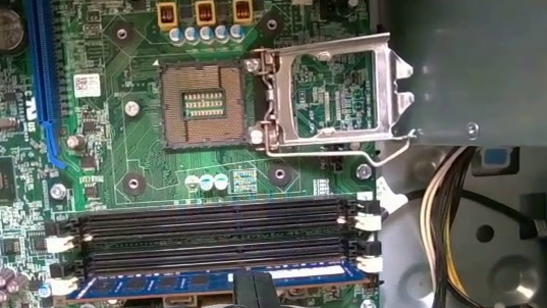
Q: Tell me if the open processor socket would slide into a 2.1 in opening without touching the sides.
A) Yes B) No
A: A)
Q: Using depth, how far is the motherboard at [20, 182] from the white latches at [368, 263]?
A) 3.4 in B) 7.0 in
A: B)
Q: Can you tell how far the white latches is from the camera?
A) 13.5 in B) 7.6 in C) 24.0 in D) 42.6 in
A: B)
